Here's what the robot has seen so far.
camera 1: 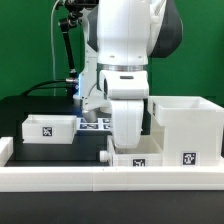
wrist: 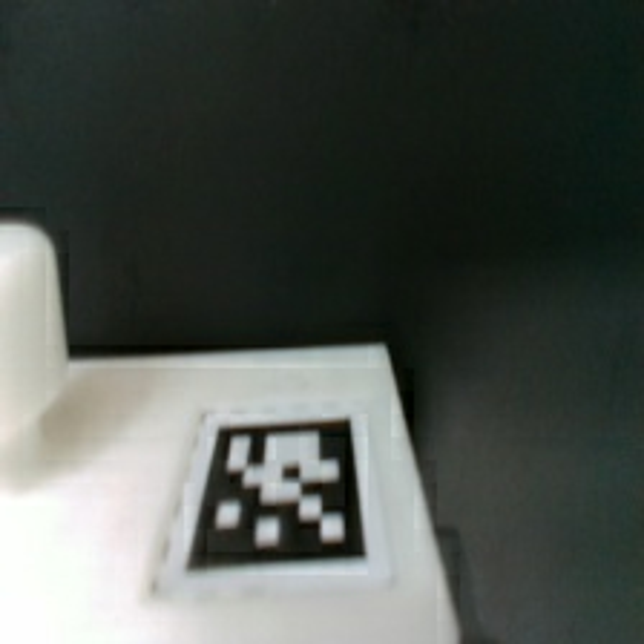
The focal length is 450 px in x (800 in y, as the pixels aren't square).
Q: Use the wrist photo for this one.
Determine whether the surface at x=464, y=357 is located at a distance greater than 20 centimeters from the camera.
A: no
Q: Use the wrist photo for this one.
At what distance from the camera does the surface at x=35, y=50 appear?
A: about 7.5 centimeters
